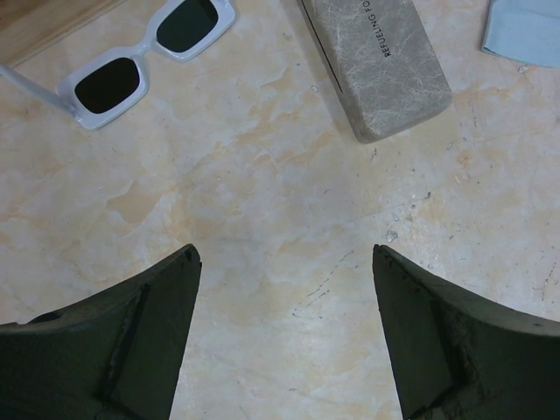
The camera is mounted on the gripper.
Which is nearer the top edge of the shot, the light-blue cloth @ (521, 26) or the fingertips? The light-blue cloth @ (521, 26) is closer to the top edge than the fingertips.
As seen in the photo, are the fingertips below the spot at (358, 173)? Yes.
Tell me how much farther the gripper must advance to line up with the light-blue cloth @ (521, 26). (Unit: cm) Something like 20.4 centimetres.
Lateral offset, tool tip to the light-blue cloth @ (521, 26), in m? My estimate is 0.185 metres right.
